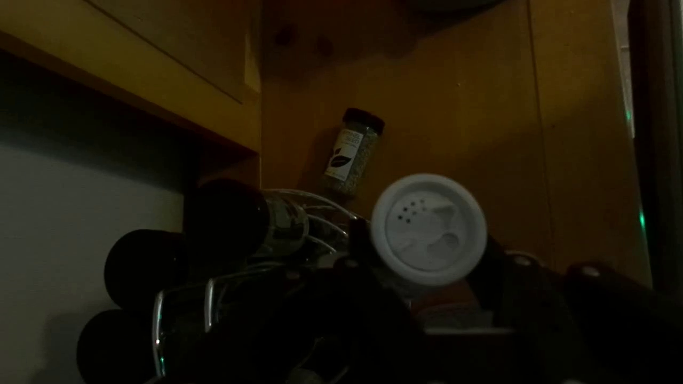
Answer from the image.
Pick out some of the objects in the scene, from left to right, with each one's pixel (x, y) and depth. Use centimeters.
- dark round object: [114, 346], 20.9 cm
- dark round object: [143, 263], 20.8 cm
- dark round object: [227, 221], 19.7 cm
- spice jar: [353, 148], 39.8 cm
- dark round object: [365, 118], 40.2 cm

